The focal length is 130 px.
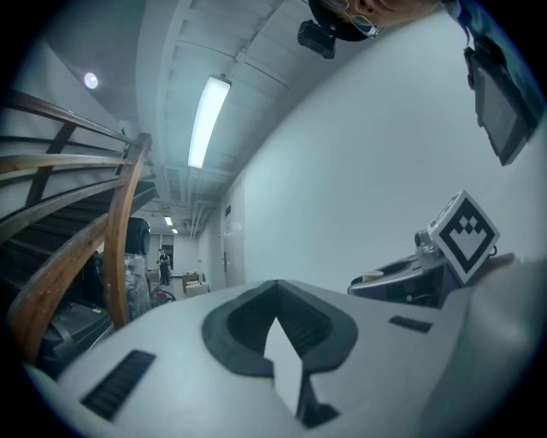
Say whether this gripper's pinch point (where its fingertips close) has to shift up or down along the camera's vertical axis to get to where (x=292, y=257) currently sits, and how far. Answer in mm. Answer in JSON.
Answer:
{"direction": "down", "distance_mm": 180}

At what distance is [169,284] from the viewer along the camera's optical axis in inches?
144.27

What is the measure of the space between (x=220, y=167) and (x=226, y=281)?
5.693 feet

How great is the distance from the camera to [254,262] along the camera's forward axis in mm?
1074

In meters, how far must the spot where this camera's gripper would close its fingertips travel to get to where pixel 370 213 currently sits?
0.491

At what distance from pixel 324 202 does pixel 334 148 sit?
0.283 metres

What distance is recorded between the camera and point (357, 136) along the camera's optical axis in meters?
0.471

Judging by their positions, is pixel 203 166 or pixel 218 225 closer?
pixel 203 166

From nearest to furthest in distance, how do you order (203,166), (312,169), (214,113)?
(312,169), (214,113), (203,166)

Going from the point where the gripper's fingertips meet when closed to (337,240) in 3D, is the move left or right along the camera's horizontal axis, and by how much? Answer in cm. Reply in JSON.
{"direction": "right", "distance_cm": 27.3}

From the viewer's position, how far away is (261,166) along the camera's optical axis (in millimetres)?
1154

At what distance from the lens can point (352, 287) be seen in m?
0.141

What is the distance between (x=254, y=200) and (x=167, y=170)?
1722 mm

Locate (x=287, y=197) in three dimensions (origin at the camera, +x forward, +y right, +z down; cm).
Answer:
(82.0, 8.9, -13.5)

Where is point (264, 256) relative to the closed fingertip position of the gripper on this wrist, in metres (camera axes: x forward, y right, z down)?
(0.852, -0.079, 0.240)

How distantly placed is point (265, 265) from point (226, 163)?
1620mm

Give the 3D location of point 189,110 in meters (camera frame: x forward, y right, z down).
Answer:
(0.932, -0.851, -1.083)

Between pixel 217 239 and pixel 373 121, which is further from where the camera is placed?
pixel 217 239

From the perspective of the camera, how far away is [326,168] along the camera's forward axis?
0.605 meters

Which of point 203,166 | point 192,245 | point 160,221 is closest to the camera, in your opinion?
point 203,166

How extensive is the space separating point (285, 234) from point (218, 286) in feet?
6.725

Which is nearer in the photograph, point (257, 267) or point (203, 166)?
point (257, 267)

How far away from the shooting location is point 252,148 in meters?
1.360

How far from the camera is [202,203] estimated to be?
2437 mm

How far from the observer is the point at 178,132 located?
1.125 metres

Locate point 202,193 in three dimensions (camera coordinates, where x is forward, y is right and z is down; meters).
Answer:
(2.400, -1.434, -0.493)

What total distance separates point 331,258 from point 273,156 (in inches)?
34.41
